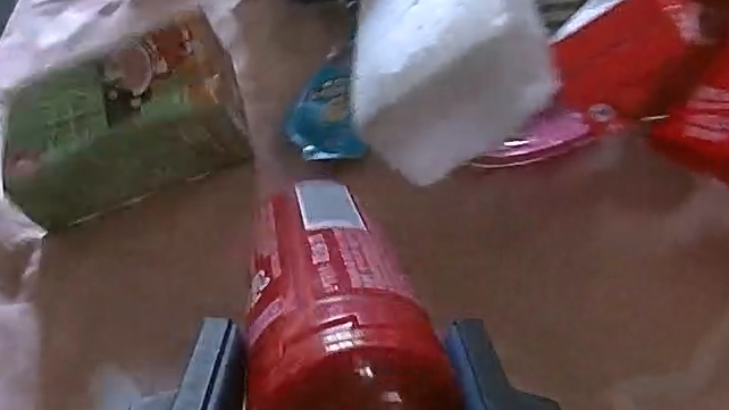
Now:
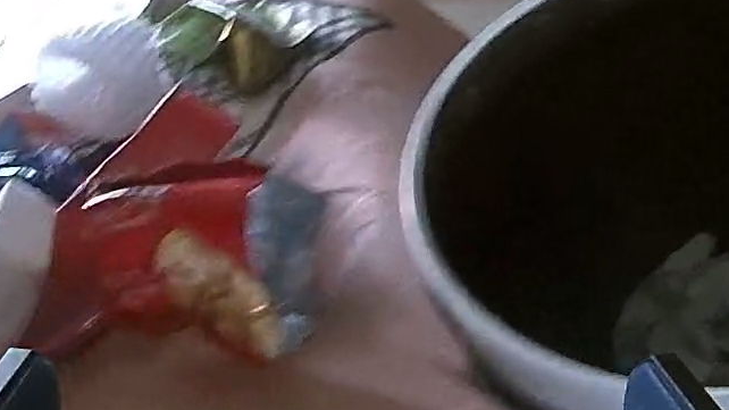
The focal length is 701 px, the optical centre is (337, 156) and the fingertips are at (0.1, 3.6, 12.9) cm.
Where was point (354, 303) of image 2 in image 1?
out of view
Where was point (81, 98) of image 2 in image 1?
out of view
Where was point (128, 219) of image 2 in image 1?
out of view
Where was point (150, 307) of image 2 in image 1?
[727, 148]
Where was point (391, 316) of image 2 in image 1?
out of view
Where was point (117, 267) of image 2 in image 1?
[728, 83]
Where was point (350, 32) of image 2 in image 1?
out of view
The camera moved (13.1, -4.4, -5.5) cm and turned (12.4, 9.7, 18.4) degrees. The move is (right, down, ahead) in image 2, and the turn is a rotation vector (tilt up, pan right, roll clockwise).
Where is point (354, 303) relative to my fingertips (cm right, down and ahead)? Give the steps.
Match in image 1: out of view, so can't triangulate
Depth by eye ≈ 20.8 cm
Right of the camera = (x − centre x) × depth ÷ focal length = (354 − 337) × 20.8 ÷ 701 = 0.5 cm
Down from the camera = (y − centre y) × depth ÷ focal length = (303 − 156) × 20.8 ÷ 701 = 4.4 cm
Offset = (right, down, depth) − fingertips = (0.5, 4.4, 20.8) − (0.1, 3.6, 12.9) = (0.4, 0.8, 7.9) cm
Between the fingers? no
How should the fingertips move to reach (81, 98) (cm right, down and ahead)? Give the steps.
Match in image 1: out of view, so can't triangulate
Depth by eye ≈ 34.8 cm
Right of the camera ≈ -13.4 cm
Down from the camera ≈ -3.1 cm
Offset = (right, down, depth) − fingertips = (-13.4, -3.1, 34.8) − (0.1, 3.6, 12.9) = (-13.5, -6.7, 21.9) cm
Between the fingers? no
